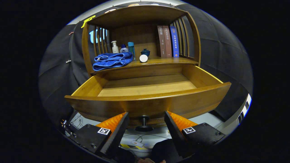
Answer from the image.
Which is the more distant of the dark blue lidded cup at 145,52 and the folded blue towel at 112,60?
the dark blue lidded cup
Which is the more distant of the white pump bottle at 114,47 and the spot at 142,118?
the white pump bottle at 114,47
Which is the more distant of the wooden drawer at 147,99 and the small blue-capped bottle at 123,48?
the small blue-capped bottle
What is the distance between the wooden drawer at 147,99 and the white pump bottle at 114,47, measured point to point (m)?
0.484 m
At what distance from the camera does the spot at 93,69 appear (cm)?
29.1 cm
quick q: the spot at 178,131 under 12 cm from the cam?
yes
